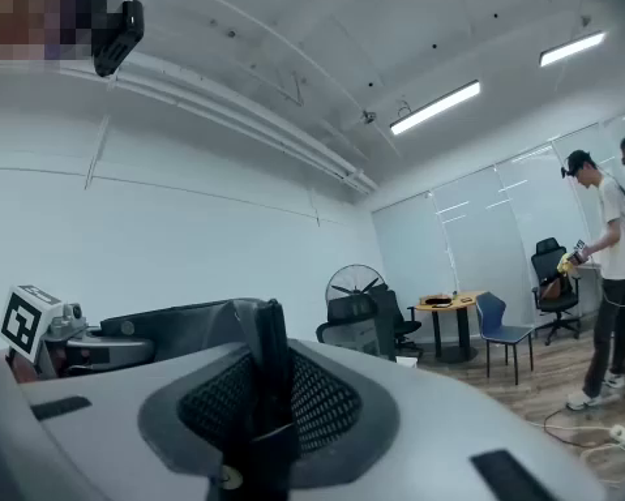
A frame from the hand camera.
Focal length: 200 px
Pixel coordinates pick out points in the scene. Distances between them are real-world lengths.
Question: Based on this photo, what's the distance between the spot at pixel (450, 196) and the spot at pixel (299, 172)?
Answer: 244.6 cm

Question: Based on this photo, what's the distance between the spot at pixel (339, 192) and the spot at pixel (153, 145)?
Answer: 308.8 cm

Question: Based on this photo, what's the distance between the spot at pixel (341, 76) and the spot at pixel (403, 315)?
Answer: 387.7 cm

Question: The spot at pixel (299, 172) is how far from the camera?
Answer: 283.3 cm

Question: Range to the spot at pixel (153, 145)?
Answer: 124.4 cm

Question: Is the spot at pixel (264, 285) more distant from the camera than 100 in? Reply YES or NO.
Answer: NO

